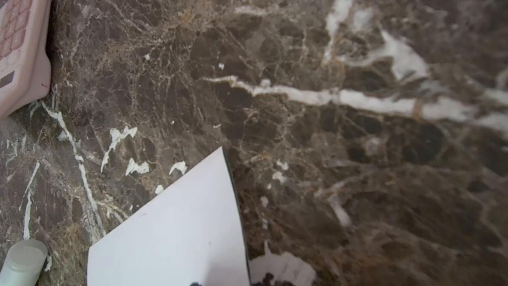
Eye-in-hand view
left shift needed to align gripper with the pink calculator at 13,69? True or false?
Answer: True.
left shift needed to align gripper with the white glue stick at 25,257? True or false?
Answer: True.
How far into the scene is the pink calculator at 13,69, counting from the camera, in inches?
Answer: Around 8 inches.
